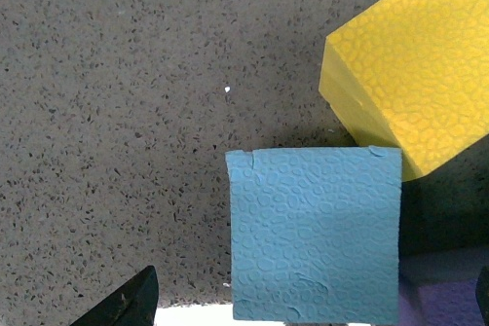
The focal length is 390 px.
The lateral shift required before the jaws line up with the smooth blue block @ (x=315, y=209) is four millimetres to the right.
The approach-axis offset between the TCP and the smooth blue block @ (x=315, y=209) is thirty-two millimetres.
